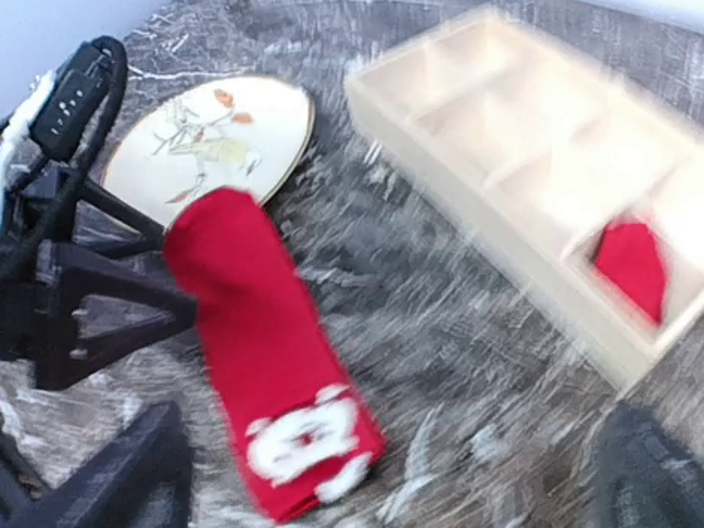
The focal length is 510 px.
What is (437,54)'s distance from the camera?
0.404 m

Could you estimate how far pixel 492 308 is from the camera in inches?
12.26

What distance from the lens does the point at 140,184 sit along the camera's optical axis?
16.44 inches

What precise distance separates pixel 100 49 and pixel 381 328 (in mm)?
224

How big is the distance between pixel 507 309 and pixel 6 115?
68.5cm

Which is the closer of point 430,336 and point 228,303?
point 430,336

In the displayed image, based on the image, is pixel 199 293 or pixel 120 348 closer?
pixel 120 348

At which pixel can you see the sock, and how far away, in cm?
[266, 343], 32.0 cm

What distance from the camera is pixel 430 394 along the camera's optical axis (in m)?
0.290

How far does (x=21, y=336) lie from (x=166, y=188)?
0.231 metres

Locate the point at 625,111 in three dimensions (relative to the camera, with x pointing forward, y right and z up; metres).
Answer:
(0.340, 0.209, 0.116)

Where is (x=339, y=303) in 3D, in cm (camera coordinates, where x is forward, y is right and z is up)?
(33.4, -0.8, -2.6)

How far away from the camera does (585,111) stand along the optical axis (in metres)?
0.376

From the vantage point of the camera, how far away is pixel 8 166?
0.668 feet

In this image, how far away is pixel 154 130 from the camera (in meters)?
0.456

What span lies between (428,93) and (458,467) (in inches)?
11.99

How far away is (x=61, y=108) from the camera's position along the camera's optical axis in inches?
7.56
